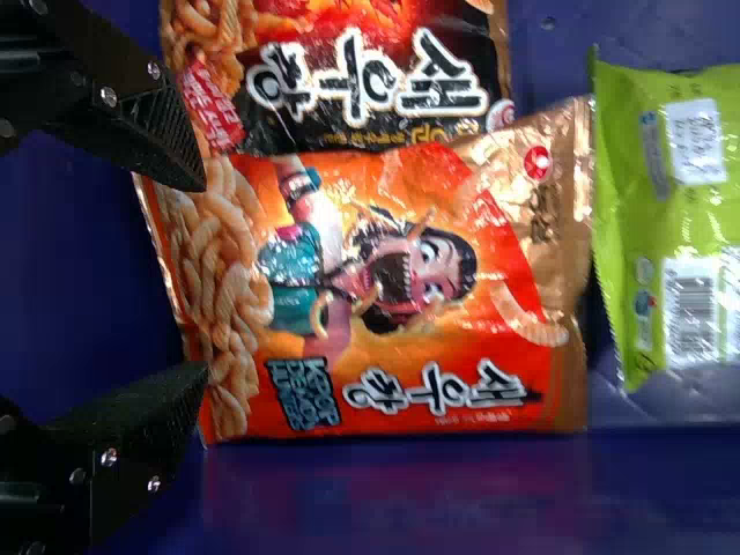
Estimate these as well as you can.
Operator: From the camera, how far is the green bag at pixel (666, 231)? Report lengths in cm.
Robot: 20.5 centimeters.
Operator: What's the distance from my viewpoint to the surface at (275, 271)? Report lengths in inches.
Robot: 8.5 inches.
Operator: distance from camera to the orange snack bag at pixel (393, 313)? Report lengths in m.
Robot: 0.214 meters.
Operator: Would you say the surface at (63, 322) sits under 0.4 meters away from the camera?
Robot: Yes.
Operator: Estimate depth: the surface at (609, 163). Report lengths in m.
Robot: 0.223 meters.
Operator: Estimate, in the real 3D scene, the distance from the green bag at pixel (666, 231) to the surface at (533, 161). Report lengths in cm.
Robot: 6.9 centimeters.
